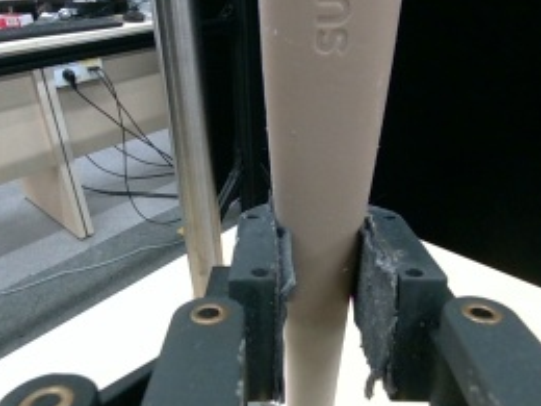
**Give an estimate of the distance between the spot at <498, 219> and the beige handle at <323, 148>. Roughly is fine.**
Around 1.0 m, point to point.

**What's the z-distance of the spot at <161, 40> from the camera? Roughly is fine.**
Approximately 0.2 m.

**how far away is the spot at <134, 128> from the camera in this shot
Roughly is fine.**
About 1.7 m from the camera.

